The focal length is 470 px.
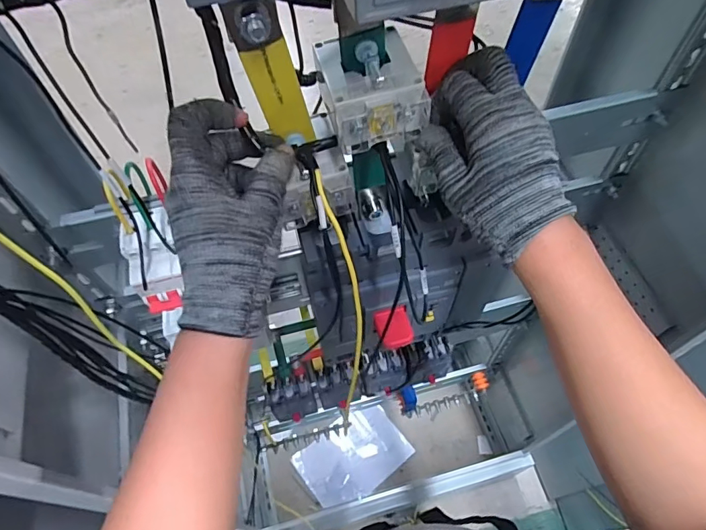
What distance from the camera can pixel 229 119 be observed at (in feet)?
0.999

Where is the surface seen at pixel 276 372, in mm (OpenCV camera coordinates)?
(-128, 180, 785)

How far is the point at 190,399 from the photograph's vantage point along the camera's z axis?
0.270m

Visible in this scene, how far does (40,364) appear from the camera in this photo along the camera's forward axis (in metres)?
0.424

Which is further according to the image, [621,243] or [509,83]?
[621,243]

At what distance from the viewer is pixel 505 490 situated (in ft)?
4.180

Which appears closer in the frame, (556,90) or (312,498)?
(556,90)

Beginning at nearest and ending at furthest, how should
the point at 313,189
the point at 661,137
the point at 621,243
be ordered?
the point at 313,189 → the point at 661,137 → the point at 621,243

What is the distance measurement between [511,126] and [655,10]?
426 millimetres

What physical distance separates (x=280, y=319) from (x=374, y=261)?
0.356 meters

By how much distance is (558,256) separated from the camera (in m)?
0.296

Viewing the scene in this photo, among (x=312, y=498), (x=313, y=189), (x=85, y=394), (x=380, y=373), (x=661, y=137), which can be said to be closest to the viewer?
(x=313, y=189)

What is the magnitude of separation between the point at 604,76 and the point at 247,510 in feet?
3.535

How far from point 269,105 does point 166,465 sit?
0.770 feet

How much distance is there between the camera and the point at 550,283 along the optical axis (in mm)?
302

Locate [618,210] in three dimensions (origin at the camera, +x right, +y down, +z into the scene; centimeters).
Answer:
(36.1, -7.4, 63.8)

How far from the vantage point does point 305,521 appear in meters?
1.042

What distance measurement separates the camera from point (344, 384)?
0.804 metres

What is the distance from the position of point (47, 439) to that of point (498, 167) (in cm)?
42.9

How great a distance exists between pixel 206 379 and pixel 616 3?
643 mm

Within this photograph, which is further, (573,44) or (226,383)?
(573,44)

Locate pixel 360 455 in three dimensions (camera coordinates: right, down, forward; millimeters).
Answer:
(22, 538, 1322)

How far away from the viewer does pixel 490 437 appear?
4.382 ft
